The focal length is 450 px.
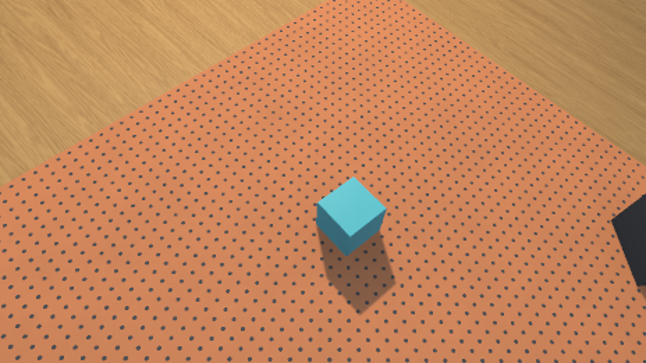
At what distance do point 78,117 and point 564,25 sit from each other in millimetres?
1914

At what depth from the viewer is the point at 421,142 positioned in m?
0.431

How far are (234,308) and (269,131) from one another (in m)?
0.171

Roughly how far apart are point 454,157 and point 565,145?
0.119 m

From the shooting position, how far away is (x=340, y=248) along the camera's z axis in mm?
365

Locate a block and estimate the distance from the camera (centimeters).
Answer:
(350, 216), 34.2 centimeters

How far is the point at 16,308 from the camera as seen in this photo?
336 mm

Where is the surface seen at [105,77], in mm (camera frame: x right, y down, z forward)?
(-750, -358, 1622)

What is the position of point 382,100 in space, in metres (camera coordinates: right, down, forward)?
(0.061, -0.082, 0.458)

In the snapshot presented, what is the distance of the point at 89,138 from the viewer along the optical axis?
1.376ft

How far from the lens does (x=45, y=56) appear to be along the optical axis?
1.662 m

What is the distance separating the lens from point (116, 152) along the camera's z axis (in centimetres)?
41.2

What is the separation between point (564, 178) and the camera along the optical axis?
415 millimetres

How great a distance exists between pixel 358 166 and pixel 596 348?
0.246 m

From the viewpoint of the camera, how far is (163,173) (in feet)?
1.320

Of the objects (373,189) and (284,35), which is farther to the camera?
(284,35)
